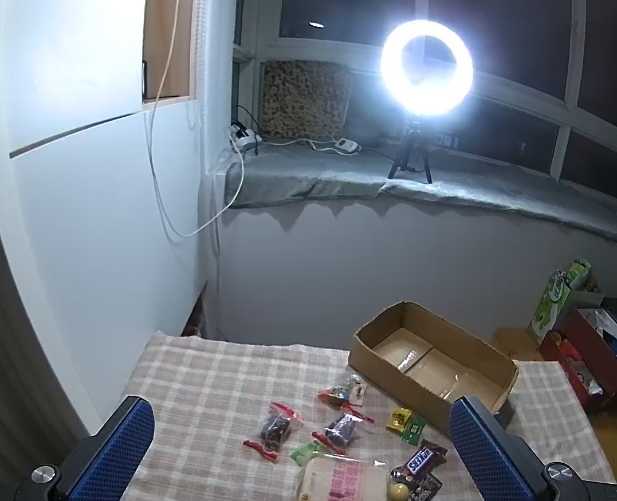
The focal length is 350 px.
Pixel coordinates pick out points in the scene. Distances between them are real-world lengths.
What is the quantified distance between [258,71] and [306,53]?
0.22 metres

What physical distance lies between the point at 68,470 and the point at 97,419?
0.45 metres

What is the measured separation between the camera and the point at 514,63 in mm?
1378

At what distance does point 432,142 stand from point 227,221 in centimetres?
114.2

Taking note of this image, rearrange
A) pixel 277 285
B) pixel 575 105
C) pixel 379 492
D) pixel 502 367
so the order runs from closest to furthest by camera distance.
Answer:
pixel 379 492, pixel 502 367, pixel 277 285, pixel 575 105

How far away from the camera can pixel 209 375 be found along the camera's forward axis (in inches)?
20.93

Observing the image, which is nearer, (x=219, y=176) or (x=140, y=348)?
(x=140, y=348)

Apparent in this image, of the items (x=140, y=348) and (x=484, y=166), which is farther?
(x=484, y=166)

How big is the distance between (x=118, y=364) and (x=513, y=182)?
1420mm

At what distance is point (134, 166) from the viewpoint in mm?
513

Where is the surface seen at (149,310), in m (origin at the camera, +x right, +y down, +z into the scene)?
(-0.300, 0.107, 0.609)

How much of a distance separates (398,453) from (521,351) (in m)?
0.82

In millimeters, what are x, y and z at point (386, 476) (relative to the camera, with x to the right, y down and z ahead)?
(100, 276, 362)

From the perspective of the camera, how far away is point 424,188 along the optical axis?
0.91 metres

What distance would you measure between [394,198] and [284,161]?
0.34m

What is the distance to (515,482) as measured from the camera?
0.06 metres

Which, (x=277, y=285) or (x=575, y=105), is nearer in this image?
(x=277, y=285)

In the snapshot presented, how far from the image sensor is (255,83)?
4.718 ft

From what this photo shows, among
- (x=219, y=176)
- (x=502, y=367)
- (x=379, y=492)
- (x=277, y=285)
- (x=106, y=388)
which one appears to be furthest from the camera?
(x=277, y=285)

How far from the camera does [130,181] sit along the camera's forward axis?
509 millimetres

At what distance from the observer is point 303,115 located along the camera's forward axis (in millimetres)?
1466

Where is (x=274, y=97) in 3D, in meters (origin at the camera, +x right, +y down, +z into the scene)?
(-0.143, -0.675, 1.440)

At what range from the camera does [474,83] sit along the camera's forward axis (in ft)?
4.72
